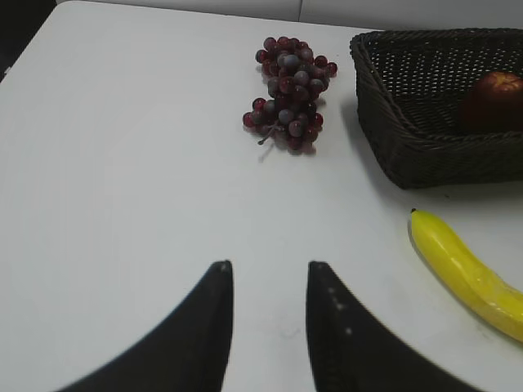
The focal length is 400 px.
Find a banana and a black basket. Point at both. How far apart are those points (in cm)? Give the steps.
Banana: pixel (466, 270), depth ~ 35.2 cm
Black basket: pixel (384, 107), depth ~ 39.4 cm
Offset in the image plane ~ 16.1 cm
Depth offset = 39.4 - 35.2 = 4.2 cm
Distance = sqrt(offset in the image plane**2 + depth offset**2) = sqrt(16.1**2 + 4.2**2) = 16.6 cm
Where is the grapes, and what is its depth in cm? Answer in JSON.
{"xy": [288, 91], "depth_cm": 44.6}
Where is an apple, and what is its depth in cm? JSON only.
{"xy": [492, 100], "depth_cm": 44.9}
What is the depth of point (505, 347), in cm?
34.0
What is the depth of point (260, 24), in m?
0.643
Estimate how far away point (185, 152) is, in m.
0.447
